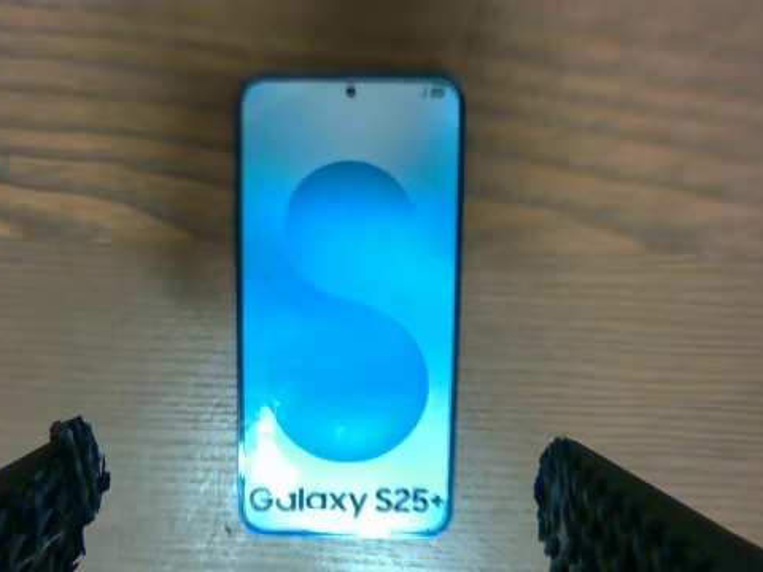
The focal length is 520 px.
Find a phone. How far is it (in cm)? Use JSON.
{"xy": [348, 140], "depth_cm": 16.9}
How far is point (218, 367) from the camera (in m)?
0.186
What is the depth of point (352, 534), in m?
0.181
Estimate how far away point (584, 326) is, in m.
0.186
